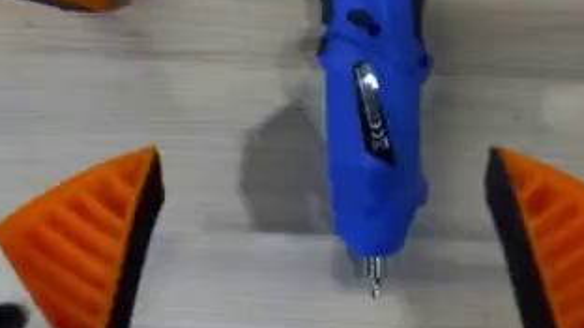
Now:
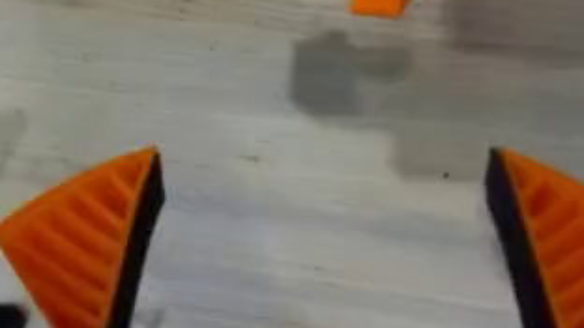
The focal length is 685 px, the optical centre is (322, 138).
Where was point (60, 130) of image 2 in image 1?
out of view
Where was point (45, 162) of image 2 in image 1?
out of view
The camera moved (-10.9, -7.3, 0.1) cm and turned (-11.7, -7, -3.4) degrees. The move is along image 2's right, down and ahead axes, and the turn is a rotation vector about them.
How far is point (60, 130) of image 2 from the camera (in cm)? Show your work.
In image 1: out of view, so can't triangulate
Estimated depth ≈ 40.8 cm
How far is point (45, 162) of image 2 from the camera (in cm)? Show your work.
In image 1: out of view, so can't triangulate
Estimated depth ≈ 41.6 cm
